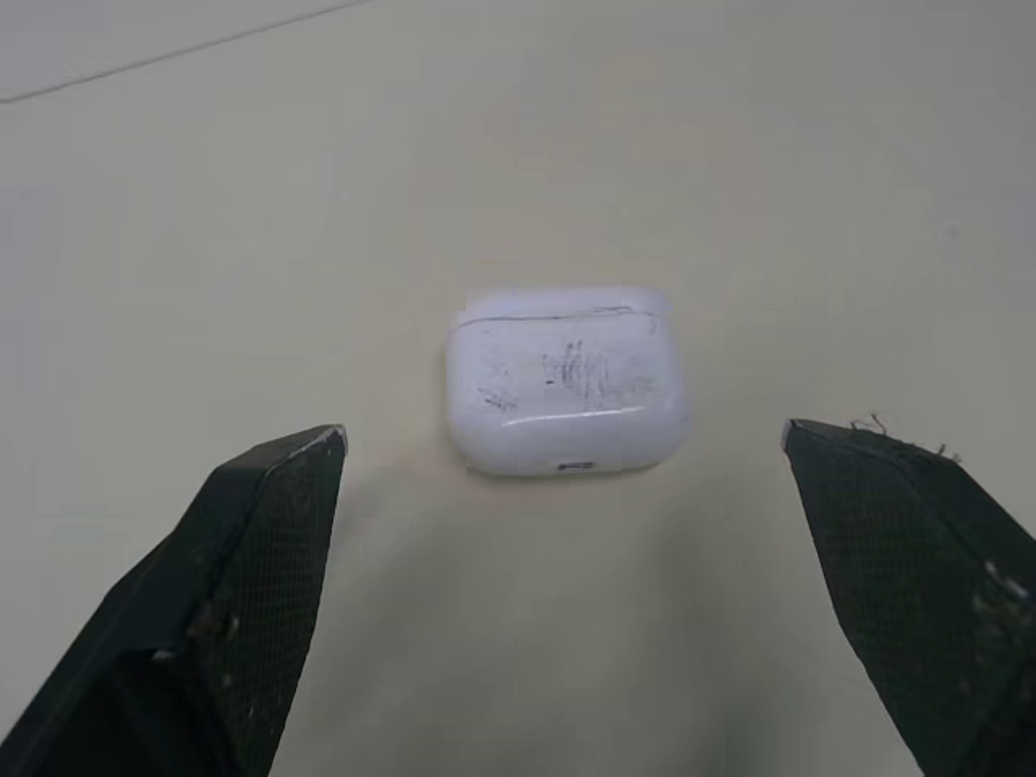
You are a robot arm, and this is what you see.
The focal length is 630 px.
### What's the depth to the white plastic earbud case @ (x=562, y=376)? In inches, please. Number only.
4.7

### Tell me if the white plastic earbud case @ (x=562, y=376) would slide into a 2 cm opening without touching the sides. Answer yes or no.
No.

